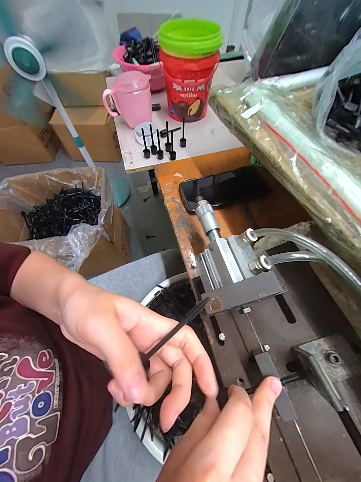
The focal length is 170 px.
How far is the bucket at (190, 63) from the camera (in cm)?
42.7
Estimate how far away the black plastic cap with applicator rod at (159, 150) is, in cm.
37.8
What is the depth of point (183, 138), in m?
0.390
